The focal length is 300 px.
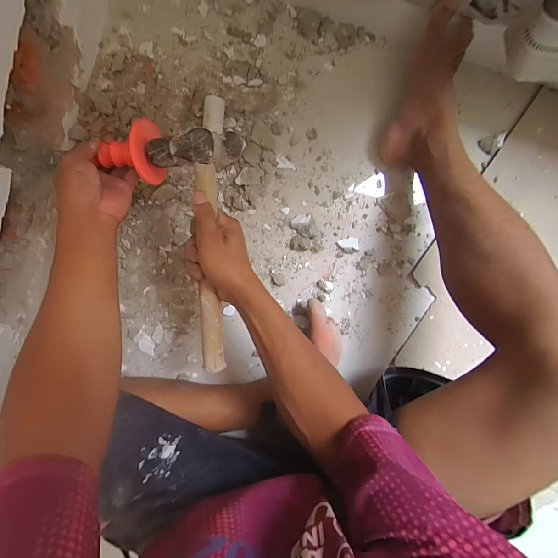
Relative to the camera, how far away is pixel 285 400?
0.368 metres

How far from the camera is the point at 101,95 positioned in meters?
0.459

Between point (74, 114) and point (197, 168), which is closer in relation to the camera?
point (197, 168)

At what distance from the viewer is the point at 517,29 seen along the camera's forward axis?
42.6cm

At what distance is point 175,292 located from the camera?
515mm

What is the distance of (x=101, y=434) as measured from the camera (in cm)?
29.6

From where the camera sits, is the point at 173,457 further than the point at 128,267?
No

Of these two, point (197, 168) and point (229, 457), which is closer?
point (197, 168)

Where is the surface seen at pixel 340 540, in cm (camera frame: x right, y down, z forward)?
(4.9, 20.7, 23.9)

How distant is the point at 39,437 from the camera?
10.22 inches

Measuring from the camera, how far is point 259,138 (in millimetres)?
506

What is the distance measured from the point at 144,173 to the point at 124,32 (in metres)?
0.282

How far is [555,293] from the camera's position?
35.3 centimetres

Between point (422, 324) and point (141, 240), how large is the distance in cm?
52.6

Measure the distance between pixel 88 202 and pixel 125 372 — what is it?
12.10 inches

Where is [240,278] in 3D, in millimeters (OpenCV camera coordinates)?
(-45, 0, 352)

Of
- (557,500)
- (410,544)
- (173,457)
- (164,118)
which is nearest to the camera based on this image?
(410,544)

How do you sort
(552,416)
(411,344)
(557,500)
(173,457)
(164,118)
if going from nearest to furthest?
1. (552,416)
2. (173,457)
3. (164,118)
4. (411,344)
5. (557,500)

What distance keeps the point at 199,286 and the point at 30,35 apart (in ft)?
1.267

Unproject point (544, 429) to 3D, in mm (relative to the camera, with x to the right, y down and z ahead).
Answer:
(286, 162, 324)

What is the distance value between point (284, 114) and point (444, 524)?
0.564 metres

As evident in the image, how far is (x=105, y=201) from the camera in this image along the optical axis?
36.0 cm

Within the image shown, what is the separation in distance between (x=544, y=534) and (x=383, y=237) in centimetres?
81.7
